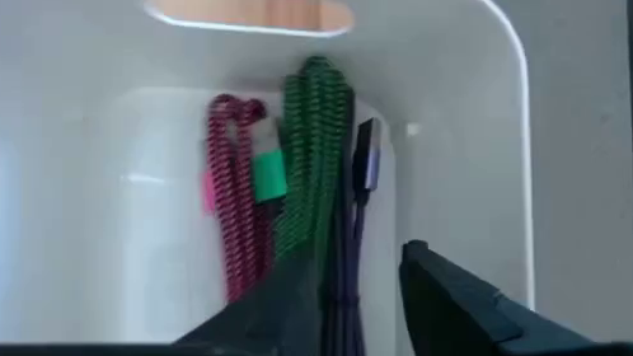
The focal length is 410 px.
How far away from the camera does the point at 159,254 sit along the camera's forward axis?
0.559 ft

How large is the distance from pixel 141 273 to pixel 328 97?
0.10m

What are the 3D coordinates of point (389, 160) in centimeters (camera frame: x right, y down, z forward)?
(3.3, -0.8, 18.6)

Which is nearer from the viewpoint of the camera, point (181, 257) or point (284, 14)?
point (181, 257)

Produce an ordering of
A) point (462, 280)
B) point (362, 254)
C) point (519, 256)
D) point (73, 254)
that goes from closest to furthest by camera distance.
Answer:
1. point (462, 280)
2. point (519, 256)
3. point (73, 254)
4. point (362, 254)

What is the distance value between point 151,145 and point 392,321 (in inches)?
5.03

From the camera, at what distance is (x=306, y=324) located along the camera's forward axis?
0.272 feet

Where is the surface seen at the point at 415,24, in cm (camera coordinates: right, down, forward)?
(3.0, -4.7, 12.7)

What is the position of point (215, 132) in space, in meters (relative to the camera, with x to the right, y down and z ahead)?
(-0.040, -0.018, 0.167)

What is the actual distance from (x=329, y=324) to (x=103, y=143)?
11.6cm

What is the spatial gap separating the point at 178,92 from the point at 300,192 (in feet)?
0.23

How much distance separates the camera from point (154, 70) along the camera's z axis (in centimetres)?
16.7

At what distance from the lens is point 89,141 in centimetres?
16.4

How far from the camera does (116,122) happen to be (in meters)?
0.17

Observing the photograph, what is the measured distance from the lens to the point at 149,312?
0.17 metres

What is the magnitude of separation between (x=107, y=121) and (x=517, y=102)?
0.499 feet

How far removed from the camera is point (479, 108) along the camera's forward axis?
0.430ft

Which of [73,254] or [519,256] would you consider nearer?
[519,256]

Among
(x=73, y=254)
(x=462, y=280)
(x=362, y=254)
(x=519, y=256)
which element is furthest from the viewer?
(x=362, y=254)

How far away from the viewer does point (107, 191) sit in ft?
0.56

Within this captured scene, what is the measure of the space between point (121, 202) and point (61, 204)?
0.082 ft

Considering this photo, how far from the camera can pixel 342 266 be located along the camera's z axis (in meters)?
0.16
